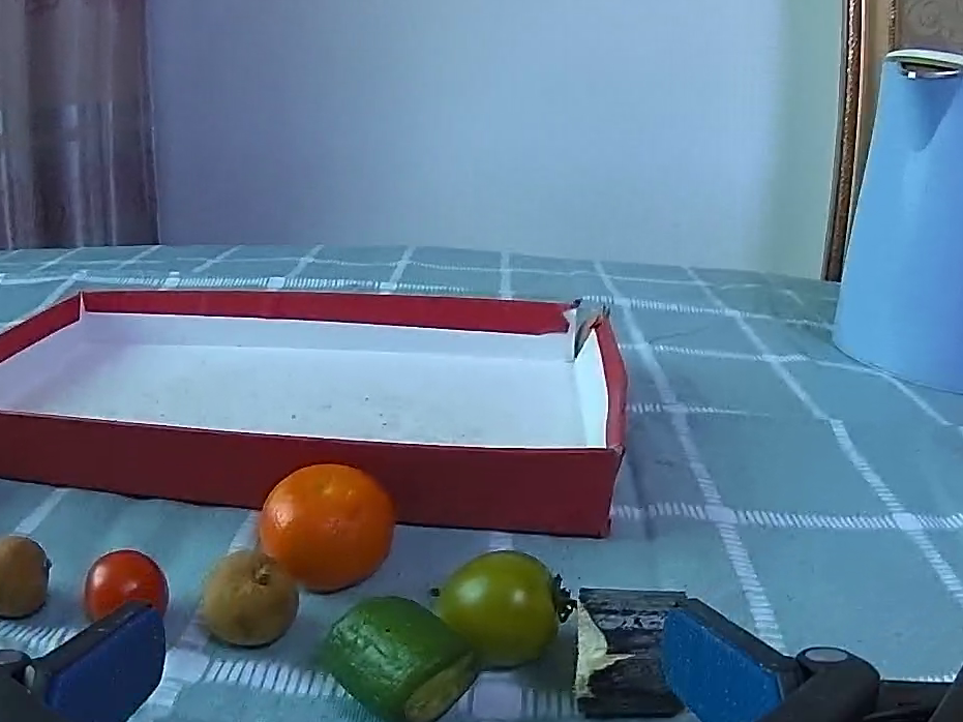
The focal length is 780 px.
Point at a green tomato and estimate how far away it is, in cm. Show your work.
Pixel: (506, 603)
Edge pixels: (466, 563), (546, 649)
Span in the image = sqrt((546 - 466)^2 + (649 - 563)^2) = 117 px
Actual span ≈ 3.3 cm
Depth = focal length * actual span / span in the image = 780 * 3.3 / 117 = 22.0 cm
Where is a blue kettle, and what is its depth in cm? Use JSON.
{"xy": [931, 300], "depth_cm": 43.7}
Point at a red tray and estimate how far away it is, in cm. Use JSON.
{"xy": [173, 393], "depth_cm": 39.1}
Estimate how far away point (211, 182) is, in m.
1.388
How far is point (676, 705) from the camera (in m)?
0.188
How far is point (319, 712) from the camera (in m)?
0.197
